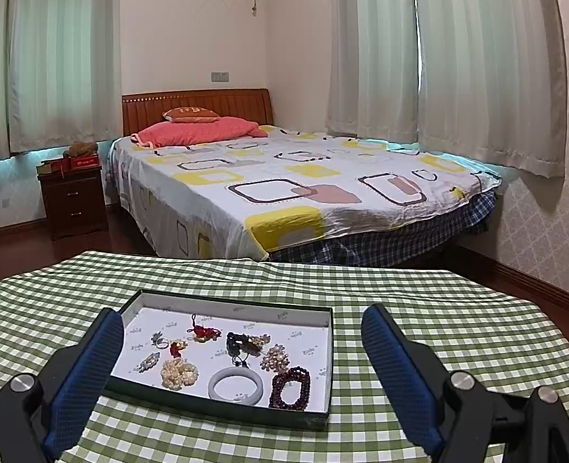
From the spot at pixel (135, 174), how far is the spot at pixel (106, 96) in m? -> ~0.99 m
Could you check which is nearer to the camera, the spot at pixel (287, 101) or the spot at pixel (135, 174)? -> The spot at pixel (135, 174)
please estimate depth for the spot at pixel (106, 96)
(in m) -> ~2.16 m
